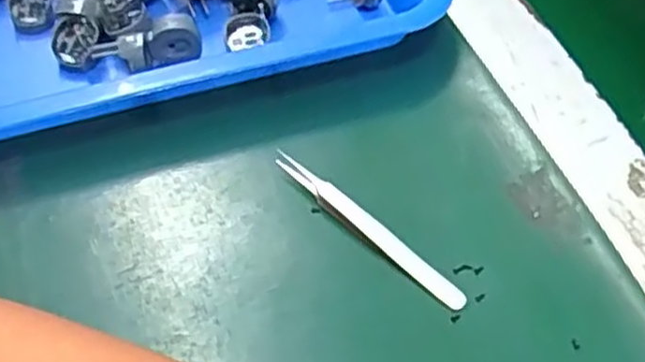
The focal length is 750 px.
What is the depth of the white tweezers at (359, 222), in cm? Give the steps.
Opposite edges: (276, 155), (466, 307)
Actual size across the view ~ 11.2 cm
Size in the image = sqrt((466 - 276)**2 + (307 - 155)**2) = 243 px
Distance = focal length * actual size / size in the image = 750 * 11.2 / 243 = 34.6 cm
